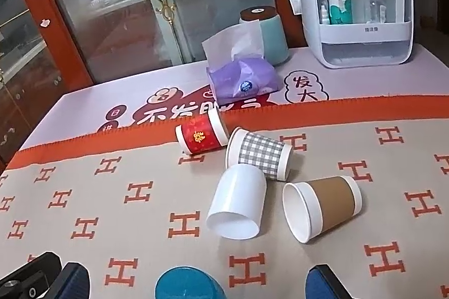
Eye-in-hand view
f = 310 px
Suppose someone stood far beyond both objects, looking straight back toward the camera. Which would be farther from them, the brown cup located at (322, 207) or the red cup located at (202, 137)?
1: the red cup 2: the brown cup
2
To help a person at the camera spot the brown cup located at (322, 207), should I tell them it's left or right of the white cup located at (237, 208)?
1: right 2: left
1
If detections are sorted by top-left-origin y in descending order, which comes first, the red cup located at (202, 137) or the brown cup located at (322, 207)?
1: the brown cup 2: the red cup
1
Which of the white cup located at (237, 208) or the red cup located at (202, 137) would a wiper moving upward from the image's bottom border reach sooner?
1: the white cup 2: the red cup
1
